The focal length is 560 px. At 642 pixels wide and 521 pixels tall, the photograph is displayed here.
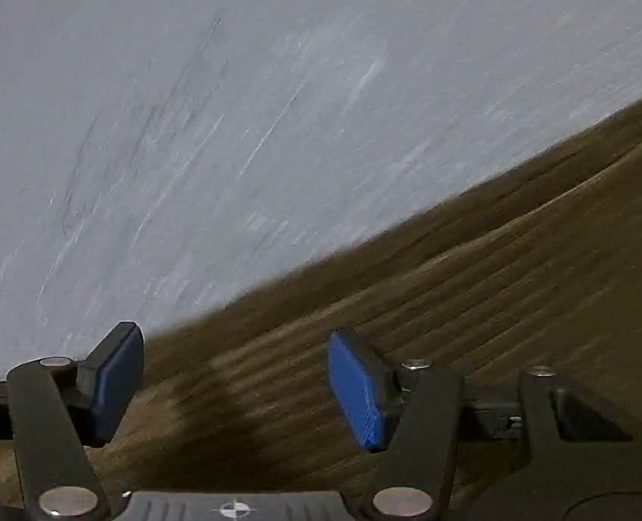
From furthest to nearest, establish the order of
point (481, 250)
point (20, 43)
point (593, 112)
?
point (20, 43), point (593, 112), point (481, 250)

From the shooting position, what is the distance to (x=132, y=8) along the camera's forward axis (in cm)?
33.7

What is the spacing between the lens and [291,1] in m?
0.30

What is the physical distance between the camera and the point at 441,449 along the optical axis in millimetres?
74

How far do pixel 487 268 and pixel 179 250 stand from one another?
12.1cm

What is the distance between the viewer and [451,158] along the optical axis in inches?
8.55

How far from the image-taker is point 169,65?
29.2cm

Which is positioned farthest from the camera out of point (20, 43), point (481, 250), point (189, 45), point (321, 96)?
point (20, 43)

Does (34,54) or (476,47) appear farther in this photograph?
(34,54)

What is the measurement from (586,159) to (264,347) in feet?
0.45

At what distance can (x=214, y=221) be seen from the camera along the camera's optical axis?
0.747 ft

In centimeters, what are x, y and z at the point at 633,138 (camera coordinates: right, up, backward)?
(12.6, 4.5, -19.9)

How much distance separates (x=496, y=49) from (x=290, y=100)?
100mm

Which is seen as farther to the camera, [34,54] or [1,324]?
[34,54]

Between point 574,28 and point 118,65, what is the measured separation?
9.97 inches

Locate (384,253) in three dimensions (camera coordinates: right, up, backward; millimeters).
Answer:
(21, 2, -184)

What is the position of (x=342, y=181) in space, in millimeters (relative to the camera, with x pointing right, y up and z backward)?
(9, 31, -224)

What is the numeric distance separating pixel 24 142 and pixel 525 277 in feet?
0.89

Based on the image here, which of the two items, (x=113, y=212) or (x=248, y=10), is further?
(x=248, y=10)

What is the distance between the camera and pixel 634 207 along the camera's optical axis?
6.54 inches

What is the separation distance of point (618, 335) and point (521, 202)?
0.191 feet

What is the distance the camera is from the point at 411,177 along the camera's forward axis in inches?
8.53

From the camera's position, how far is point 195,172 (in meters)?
0.24
